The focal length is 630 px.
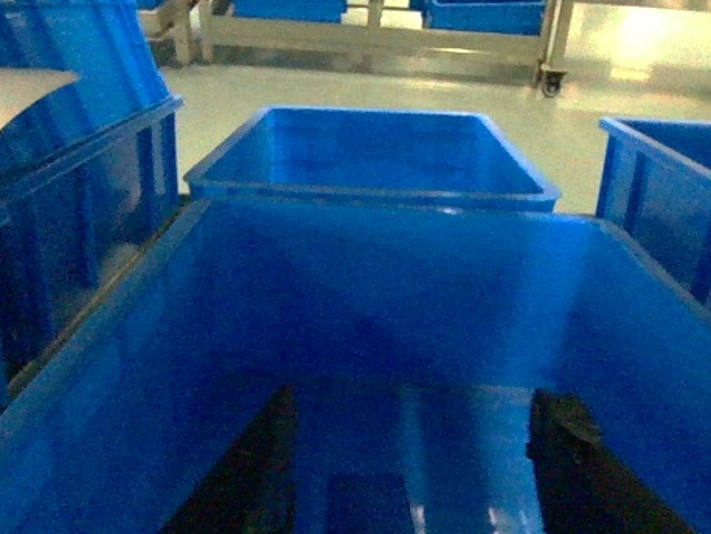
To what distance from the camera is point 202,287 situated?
45.2 cm

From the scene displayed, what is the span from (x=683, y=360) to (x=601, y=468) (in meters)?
0.297

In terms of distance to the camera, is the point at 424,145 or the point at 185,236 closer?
the point at 185,236

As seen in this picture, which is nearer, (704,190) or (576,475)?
(576,475)

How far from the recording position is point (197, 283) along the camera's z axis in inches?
17.19

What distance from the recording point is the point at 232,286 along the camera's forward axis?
0.501 metres

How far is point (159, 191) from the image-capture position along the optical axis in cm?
82.7

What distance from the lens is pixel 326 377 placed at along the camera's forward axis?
0.532 metres

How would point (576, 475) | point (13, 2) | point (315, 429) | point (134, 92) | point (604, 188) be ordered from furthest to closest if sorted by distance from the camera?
point (604, 188) → point (134, 92) → point (13, 2) → point (315, 429) → point (576, 475)

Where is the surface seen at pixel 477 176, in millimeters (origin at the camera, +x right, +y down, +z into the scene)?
(160, -119, 826)

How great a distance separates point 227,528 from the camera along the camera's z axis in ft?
0.223

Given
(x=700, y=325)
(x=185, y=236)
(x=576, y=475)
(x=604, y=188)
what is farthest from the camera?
(x=604, y=188)

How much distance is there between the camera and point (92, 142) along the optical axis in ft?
1.998

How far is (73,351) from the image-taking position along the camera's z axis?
0.272 metres

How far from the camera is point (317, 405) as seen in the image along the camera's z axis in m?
0.501

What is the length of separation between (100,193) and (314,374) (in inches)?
12.08

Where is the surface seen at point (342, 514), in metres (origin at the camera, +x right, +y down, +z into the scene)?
(-0.007, 0.130, 0.329)

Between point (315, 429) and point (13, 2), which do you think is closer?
point (315, 429)

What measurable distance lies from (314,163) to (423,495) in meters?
0.583

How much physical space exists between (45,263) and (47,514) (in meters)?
0.358

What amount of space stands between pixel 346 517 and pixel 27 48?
18.95 inches

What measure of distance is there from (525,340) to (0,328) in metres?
0.406

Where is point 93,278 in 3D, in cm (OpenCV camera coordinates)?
(-26.8, 1.2, 64.6)
